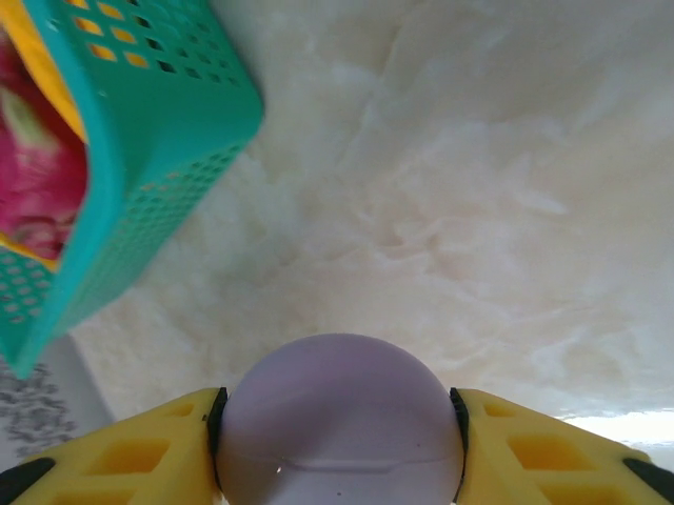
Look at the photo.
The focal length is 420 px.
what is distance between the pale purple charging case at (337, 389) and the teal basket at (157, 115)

roughly 127mm

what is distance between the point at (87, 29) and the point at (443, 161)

roughly 136mm

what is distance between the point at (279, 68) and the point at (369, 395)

roughly 181mm

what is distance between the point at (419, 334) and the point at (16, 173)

roughly 260mm

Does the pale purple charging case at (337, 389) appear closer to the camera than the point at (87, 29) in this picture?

yes

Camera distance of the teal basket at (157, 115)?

About 151mm.

